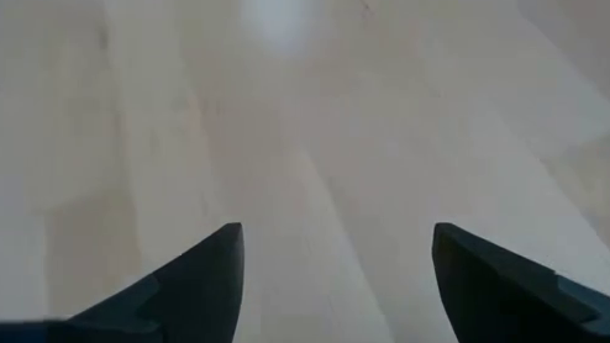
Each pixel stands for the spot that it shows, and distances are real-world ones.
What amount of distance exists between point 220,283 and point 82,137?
0.187 metres

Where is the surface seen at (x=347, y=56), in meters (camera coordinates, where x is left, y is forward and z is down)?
(-0.024, 0.228, -0.065)

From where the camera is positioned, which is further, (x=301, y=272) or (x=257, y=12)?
(x=257, y=12)

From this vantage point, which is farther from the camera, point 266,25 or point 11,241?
point 266,25

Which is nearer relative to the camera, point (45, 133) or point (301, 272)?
point (301, 272)

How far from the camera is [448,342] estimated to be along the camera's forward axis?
150 mm

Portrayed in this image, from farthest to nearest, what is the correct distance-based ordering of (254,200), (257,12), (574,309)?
1. (257,12)
2. (254,200)
3. (574,309)

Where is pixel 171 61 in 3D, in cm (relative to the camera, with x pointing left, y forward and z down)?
(8.3, 24.7, -6.8)

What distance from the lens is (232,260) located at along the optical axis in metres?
0.091

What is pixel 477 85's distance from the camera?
20.5cm

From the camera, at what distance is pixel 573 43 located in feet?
0.684

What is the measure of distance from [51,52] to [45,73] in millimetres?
19

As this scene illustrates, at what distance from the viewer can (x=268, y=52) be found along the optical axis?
0.781 ft

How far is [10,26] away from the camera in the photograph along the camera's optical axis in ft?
0.955

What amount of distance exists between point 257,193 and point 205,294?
4.72 inches

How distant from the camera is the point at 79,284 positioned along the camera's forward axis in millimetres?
183

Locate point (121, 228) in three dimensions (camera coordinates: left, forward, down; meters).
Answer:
(0.090, 0.194, 0.028)

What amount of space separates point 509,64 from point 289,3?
0.444 feet

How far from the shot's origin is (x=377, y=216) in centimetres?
17.8

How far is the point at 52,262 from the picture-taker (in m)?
0.190

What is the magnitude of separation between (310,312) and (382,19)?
171 millimetres

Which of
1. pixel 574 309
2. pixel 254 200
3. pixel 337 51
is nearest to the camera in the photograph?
pixel 574 309

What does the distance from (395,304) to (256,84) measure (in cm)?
13.8
